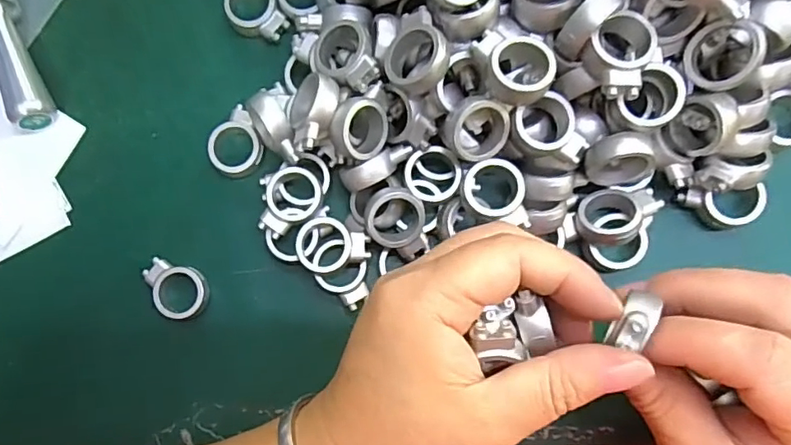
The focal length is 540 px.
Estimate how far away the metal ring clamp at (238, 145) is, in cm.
26.5
